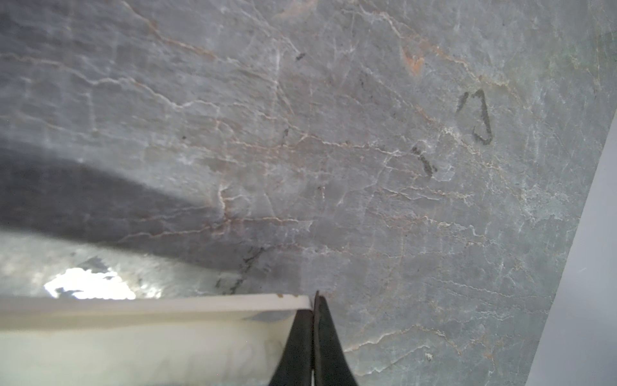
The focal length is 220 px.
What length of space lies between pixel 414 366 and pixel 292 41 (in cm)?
22.2

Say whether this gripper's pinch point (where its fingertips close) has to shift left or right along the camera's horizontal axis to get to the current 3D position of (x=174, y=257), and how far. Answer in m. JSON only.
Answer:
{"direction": "left", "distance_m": 0.059}

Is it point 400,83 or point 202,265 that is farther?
point 400,83

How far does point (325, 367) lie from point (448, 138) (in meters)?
0.16

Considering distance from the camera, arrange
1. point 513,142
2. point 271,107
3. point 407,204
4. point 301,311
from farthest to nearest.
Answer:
point 513,142 → point 407,204 → point 271,107 → point 301,311

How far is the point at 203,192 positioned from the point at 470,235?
199 mm

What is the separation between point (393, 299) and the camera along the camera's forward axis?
15.0 centimetres

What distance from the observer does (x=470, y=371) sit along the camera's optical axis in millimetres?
196

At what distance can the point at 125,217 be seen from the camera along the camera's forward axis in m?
0.09

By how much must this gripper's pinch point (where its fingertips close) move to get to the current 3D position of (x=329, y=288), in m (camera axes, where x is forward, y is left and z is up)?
(0.034, -0.012, -0.006)

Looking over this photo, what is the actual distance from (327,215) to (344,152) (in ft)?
0.12

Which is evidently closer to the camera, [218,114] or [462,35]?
[218,114]

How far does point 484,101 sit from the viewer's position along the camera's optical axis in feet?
0.56

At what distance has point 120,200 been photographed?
0.09 metres

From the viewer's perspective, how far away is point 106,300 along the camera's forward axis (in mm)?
86

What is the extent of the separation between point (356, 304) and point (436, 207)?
86 mm

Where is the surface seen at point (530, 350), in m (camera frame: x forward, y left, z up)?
(0.241, -0.244, -0.172)

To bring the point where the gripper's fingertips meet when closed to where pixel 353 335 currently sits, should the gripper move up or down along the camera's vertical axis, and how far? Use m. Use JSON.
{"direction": "down", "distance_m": 0.039}

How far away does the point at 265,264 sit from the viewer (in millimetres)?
112

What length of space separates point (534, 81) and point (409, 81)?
0.15m

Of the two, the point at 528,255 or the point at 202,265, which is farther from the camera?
the point at 528,255

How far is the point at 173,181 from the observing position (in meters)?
0.09

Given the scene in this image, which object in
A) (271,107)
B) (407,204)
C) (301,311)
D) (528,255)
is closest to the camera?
(301,311)

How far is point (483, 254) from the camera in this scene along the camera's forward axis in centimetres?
18.7

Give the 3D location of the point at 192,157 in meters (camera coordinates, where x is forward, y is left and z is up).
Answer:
(0.095, 0.052, 0.012)

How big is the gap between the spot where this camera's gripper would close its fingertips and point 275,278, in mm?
28

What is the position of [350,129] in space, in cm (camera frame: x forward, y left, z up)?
(12.4, -2.2, 3.0)
